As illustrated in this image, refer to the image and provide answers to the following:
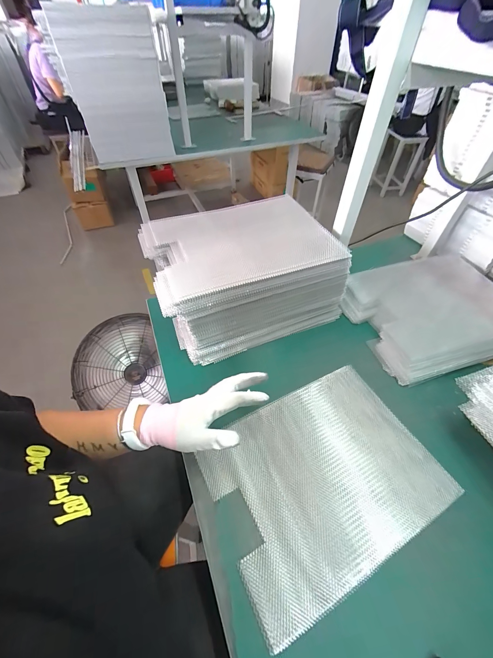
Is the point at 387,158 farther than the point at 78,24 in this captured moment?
Yes

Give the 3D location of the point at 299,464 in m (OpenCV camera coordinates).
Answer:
(0.083, 0.213, 0.429)

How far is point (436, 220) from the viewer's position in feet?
2.343

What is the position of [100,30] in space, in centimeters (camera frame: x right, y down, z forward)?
(-50.1, -102.1, 93.7)

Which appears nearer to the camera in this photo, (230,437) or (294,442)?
(230,437)

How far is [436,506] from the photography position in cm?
38.8

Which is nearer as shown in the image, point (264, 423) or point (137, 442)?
point (137, 442)

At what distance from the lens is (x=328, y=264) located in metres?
0.492

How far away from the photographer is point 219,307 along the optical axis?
459 mm

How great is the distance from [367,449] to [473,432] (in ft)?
0.628

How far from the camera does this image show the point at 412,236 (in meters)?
0.836

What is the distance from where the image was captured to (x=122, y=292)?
201.3cm

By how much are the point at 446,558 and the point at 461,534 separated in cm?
4.4

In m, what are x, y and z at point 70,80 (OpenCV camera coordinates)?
(-0.846, -1.192, 1.313)

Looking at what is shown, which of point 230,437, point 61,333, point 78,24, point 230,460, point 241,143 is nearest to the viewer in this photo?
point 230,437

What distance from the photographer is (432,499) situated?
1.293 ft

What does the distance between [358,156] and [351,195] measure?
0.066 m

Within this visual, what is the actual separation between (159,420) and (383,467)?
347 mm

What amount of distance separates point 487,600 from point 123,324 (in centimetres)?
110.3

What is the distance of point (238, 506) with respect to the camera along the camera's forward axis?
39.2 centimetres

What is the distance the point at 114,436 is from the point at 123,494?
0.717 feet

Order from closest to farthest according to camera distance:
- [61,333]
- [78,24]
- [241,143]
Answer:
[78,24]
[241,143]
[61,333]

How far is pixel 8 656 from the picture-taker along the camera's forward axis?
0.548 ft
